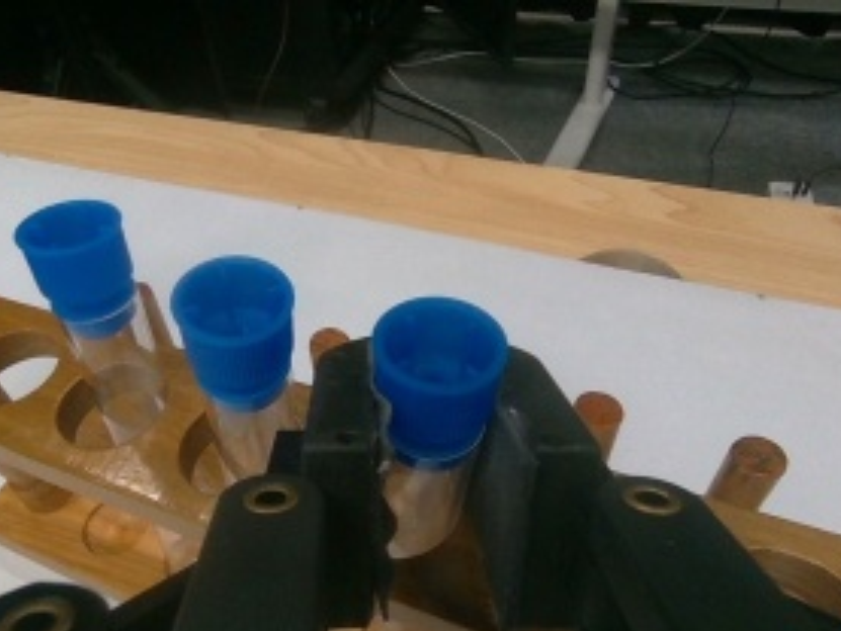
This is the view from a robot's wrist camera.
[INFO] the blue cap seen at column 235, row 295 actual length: 2 cm
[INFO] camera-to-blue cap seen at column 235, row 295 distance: 9 cm
